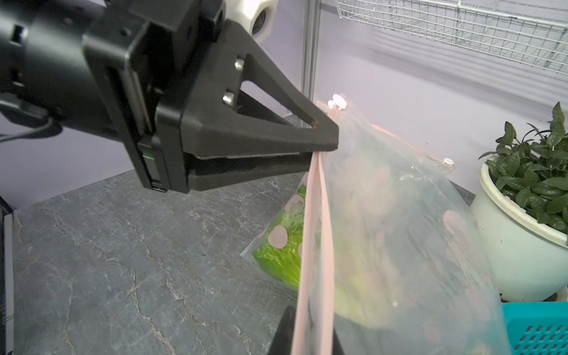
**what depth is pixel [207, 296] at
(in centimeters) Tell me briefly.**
Maybe 34.7 centimetres.

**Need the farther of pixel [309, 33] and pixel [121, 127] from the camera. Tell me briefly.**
Pixel [309, 33], by depth.

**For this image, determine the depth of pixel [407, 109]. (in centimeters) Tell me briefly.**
The depth is 56.6 centimetres.

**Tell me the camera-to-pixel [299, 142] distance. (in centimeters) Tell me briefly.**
12.0 centimetres.

